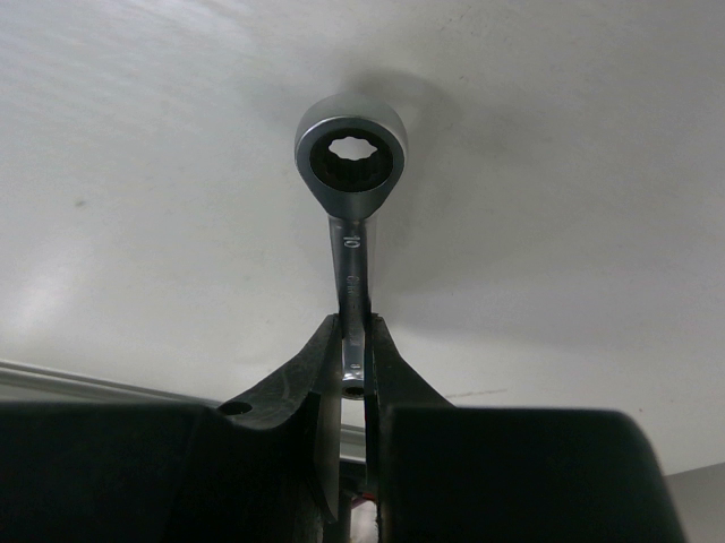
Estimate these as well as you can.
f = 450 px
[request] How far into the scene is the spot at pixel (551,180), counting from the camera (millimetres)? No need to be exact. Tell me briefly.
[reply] The depth is 115 millimeters.
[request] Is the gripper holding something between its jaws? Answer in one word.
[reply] Yes
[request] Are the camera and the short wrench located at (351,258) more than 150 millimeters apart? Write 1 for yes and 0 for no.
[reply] 0
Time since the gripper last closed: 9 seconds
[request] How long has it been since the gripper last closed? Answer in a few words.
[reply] 9 seconds
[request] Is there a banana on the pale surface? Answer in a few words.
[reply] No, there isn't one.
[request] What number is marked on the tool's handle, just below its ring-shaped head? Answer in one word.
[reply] 10
